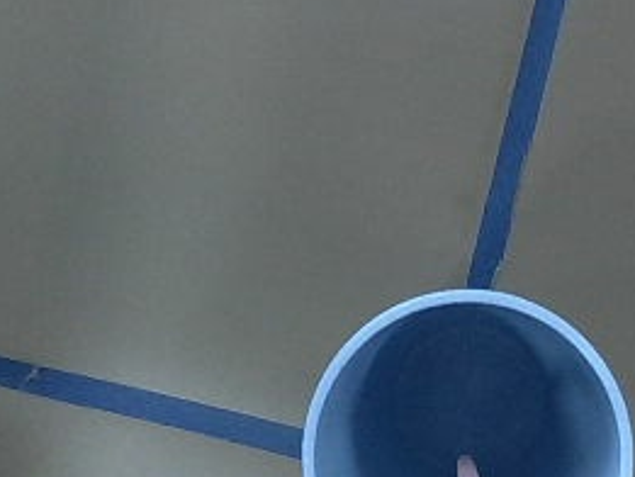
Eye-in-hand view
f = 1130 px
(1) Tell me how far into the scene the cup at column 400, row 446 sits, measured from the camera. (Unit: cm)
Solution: 36.6 centimetres.
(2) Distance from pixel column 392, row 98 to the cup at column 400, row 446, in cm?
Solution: 11.4 centimetres.
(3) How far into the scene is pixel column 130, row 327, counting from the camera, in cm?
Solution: 38.8 centimetres.
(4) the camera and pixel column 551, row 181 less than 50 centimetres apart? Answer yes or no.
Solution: Yes.
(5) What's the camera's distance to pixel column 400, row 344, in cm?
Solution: 35.4 centimetres.
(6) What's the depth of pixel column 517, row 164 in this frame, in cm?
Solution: 36.8 centimetres.
